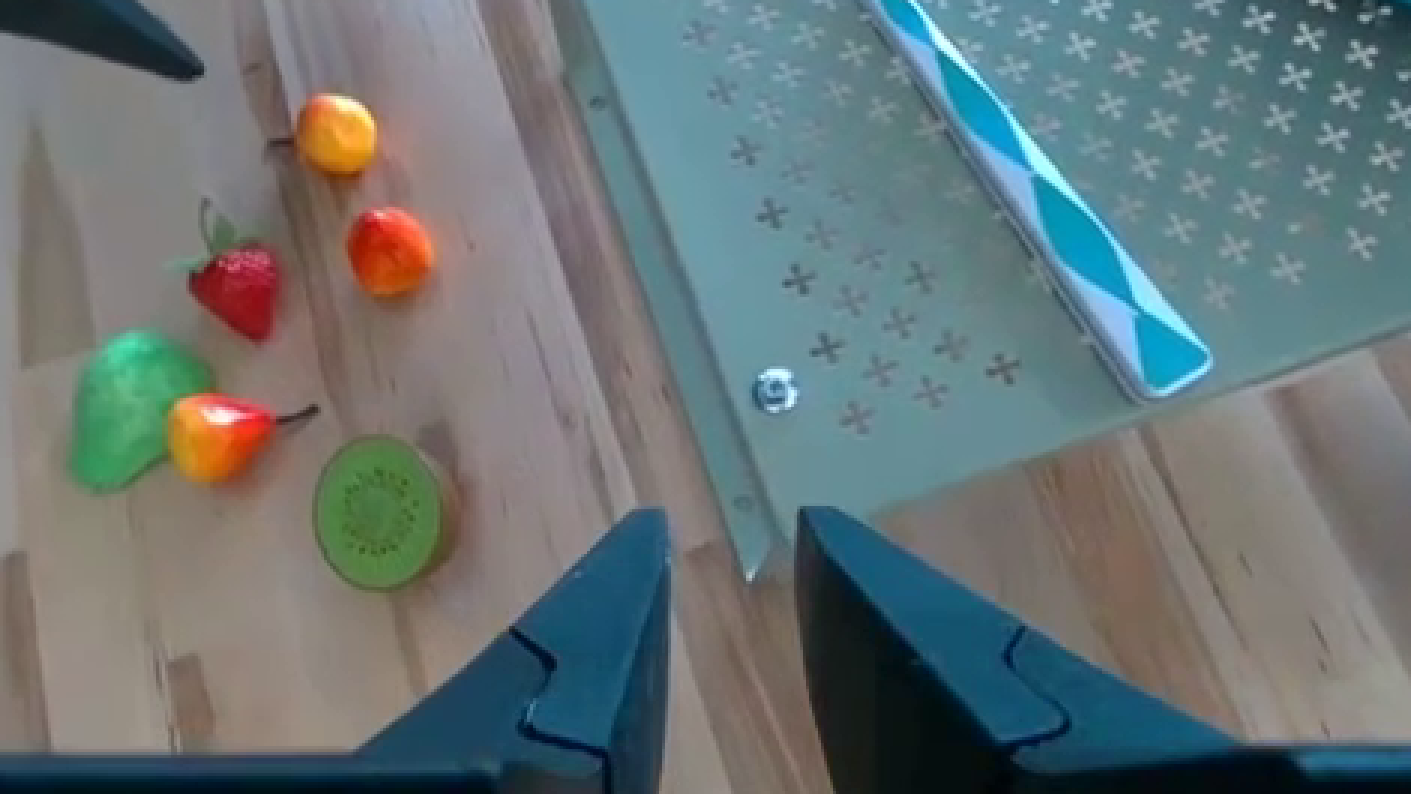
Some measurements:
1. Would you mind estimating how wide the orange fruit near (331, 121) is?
2.8 centimeters
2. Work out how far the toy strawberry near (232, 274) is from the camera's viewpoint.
34.9 centimeters
